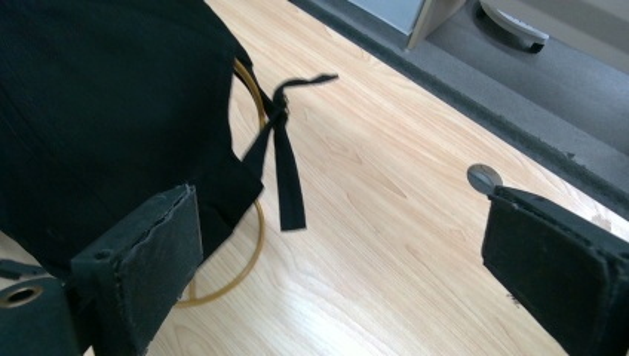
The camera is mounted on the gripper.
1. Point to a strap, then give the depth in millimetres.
<288, 178>, 205 mm
